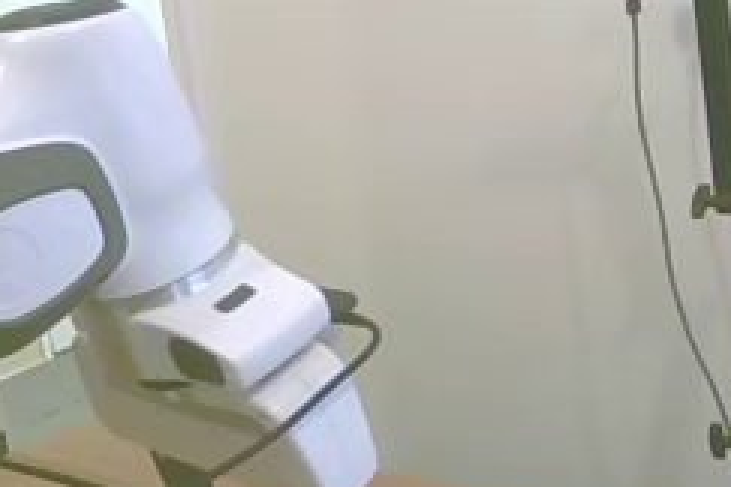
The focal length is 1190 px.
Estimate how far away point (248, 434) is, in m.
0.581
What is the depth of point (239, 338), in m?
0.536
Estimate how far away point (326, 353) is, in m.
0.559
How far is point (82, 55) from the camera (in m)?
0.512
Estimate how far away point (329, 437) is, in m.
0.552
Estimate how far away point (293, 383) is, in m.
0.545
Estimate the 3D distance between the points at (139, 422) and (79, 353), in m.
0.052
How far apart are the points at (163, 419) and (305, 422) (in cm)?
12.0
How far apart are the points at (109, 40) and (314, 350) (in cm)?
17.0
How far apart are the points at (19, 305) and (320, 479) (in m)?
0.162
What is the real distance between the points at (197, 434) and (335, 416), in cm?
9.7
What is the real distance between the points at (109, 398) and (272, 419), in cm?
16.0
